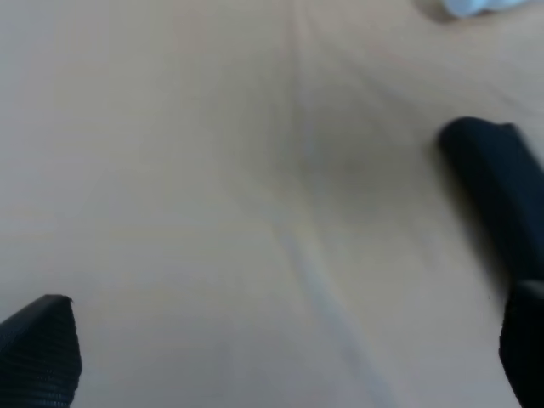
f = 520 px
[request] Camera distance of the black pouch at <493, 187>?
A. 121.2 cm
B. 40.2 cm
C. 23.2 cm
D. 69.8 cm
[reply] B
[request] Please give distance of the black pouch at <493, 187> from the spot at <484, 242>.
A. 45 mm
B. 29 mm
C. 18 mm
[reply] A
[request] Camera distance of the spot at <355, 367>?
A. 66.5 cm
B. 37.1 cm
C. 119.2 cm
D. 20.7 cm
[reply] B
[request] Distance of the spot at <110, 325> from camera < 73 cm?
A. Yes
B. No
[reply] A
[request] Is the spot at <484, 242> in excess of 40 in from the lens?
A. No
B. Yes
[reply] A
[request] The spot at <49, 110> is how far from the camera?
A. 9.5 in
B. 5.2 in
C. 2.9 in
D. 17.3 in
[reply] D
